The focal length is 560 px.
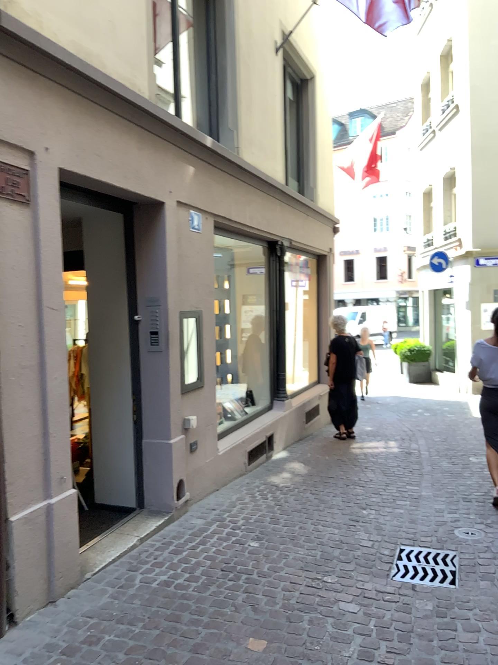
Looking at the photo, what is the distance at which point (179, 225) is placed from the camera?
432cm

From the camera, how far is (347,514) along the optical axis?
428 centimetres

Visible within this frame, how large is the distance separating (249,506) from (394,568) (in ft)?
4.46

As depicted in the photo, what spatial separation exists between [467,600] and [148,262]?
2.97 metres

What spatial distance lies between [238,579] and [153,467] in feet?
4.12

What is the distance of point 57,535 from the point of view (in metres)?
2.93

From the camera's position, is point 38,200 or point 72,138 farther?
point 72,138

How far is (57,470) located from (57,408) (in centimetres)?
33

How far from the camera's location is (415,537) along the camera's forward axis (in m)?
3.86

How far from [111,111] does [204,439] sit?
263 centimetres

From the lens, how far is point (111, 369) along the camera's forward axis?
4406 millimetres

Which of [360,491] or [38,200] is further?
[360,491]

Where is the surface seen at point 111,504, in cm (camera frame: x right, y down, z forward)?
(-111, 138, 445)

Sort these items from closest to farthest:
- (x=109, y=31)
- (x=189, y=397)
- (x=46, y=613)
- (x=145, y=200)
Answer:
(x=46, y=613) → (x=109, y=31) → (x=145, y=200) → (x=189, y=397)

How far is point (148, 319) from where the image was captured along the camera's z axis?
4.17 m

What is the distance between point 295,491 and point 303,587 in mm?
1722

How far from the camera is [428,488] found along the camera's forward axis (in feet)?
16.1

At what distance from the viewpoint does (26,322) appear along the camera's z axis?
275 cm

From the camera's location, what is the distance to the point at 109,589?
3.02 metres

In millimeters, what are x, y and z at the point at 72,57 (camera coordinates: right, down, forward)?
(-937, -1442, 2939)

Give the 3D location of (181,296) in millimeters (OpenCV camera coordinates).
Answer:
(-538, -270, 4375)

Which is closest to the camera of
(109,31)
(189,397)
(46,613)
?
(46,613)

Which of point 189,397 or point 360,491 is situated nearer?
point 189,397
